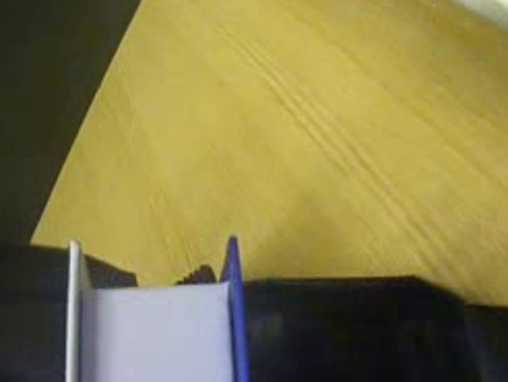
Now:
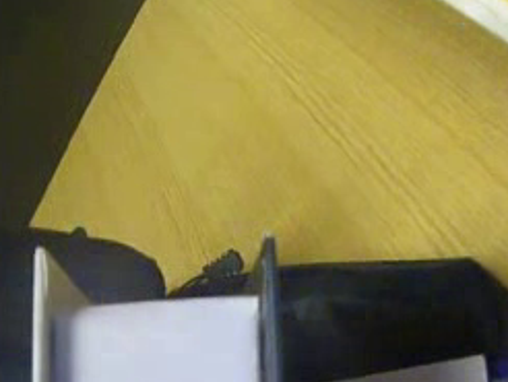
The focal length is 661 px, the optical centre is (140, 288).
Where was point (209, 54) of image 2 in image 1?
[197, 58]
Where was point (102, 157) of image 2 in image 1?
[95, 171]
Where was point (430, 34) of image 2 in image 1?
[416, 21]
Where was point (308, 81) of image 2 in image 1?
[295, 79]
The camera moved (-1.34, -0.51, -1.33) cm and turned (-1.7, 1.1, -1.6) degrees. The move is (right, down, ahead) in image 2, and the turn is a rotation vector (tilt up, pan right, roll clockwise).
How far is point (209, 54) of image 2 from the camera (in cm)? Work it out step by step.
In image 1: (197, 58)
Lens distortion: too large to triangulate
Estimated depth ≈ 45.1 cm
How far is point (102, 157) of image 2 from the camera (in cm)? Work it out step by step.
In image 1: (95, 171)
Lens distortion: too large to triangulate
Estimated depth ≈ 60.2 cm
